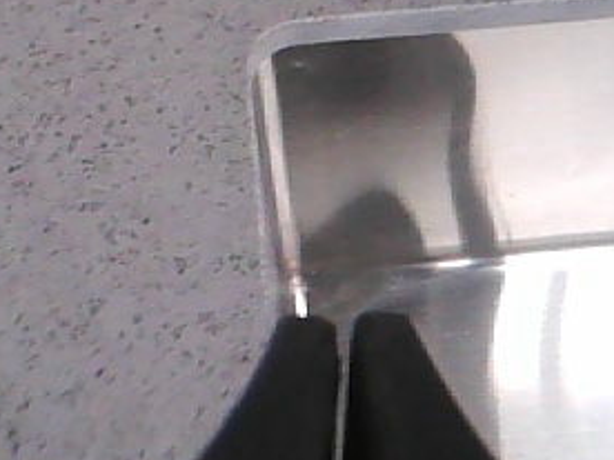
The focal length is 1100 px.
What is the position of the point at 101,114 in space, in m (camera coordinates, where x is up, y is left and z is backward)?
(0.037, 0.066, -0.348)

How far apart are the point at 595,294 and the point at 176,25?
261 mm

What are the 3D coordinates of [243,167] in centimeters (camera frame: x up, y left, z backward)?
(1.9, 2.0, -34.2)

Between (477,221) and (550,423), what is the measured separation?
99 mm

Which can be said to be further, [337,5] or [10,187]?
[337,5]

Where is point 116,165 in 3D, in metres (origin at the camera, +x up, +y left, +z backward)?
(0.020, 0.059, -0.341)

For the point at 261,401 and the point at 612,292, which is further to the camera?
the point at 612,292

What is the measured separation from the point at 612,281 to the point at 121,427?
296mm

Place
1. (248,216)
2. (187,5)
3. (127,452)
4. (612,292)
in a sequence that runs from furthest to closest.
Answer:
(612,292)
(187,5)
(248,216)
(127,452)

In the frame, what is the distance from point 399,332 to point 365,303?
46.1 cm

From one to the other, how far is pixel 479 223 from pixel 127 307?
0.257 metres

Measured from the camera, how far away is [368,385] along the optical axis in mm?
99

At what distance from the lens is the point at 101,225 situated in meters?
0.333

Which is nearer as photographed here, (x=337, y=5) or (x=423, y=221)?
(x=337, y=5)

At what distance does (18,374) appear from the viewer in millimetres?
314

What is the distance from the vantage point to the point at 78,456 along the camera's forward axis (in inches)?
12.03

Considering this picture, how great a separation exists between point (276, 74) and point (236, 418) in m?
0.287

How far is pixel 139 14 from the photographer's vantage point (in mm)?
365

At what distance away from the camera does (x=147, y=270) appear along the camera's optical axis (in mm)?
327

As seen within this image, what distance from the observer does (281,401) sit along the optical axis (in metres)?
0.093

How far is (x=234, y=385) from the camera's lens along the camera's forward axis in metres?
0.316

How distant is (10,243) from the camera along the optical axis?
1.082ft

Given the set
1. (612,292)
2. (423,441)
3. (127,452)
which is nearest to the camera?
(423,441)
